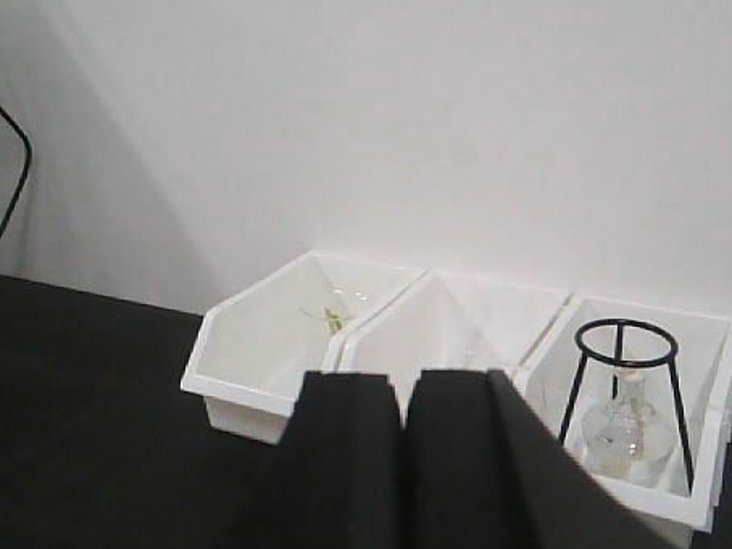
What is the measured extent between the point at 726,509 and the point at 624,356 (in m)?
0.142

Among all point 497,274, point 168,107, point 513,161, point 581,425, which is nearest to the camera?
point 581,425

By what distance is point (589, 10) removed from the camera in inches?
27.18

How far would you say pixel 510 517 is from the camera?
0.087 meters

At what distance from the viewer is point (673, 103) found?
684 millimetres

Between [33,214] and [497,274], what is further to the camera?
[33,214]

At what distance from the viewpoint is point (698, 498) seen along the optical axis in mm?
559

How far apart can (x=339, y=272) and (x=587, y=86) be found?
1.158ft

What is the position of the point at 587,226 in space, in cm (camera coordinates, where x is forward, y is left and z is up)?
(76.2, -21.5, 4.7)

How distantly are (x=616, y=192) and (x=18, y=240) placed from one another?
867 mm

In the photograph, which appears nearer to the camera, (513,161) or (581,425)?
(581,425)

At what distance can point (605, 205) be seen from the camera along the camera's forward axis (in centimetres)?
74.6

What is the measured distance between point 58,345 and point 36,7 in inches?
16.85

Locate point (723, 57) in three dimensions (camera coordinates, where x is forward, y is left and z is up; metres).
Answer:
(0.653, -0.302, 0.184)

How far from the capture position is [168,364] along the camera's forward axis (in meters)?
0.933

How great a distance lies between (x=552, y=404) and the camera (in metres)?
0.678

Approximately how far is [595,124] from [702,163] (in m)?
0.099

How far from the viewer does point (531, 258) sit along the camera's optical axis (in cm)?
80.4

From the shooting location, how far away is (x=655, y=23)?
26.30 inches

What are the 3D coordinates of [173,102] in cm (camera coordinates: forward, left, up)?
(95.9, 23.2, 20.9)

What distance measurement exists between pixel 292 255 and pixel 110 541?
0.393m

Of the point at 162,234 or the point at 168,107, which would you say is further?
the point at 162,234

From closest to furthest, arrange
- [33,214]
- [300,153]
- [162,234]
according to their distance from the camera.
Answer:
[300,153]
[162,234]
[33,214]
